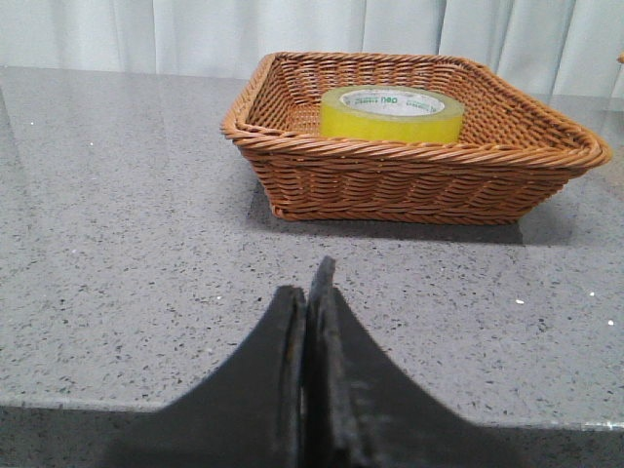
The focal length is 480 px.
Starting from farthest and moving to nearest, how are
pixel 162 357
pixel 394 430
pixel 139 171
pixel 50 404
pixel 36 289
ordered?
pixel 139 171
pixel 36 289
pixel 162 357
pixel 50 404
pixel 394 430

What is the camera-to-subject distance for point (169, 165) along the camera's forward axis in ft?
1.354

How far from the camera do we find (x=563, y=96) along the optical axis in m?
0.756

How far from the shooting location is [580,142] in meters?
0.312

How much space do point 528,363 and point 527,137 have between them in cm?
21.5

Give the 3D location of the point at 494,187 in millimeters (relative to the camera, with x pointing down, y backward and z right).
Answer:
(-15, -297, 112)

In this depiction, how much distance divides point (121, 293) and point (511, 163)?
22.5 cm

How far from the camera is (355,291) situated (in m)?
0.259

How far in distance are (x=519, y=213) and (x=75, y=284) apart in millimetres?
277

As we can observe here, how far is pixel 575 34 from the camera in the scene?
0.725m

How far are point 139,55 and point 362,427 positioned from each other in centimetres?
78.9

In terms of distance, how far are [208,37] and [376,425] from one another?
2.477 feet

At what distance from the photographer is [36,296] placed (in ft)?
0.800

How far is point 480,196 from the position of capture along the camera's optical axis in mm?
306

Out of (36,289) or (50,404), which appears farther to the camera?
(36,289)

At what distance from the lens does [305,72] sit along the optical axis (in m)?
0.575

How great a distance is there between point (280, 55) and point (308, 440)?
534 mm

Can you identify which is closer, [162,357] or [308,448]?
[308,448]

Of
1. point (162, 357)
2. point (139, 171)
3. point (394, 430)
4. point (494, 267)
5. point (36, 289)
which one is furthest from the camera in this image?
point (139, 171)

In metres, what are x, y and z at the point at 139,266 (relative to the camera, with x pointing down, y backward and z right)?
(0.031, -0.272, -0.098)

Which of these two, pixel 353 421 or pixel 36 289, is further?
pixel 36 289

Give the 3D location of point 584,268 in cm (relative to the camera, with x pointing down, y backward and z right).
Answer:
(3.4, -29.1, 16.4)

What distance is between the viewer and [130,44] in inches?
29.21
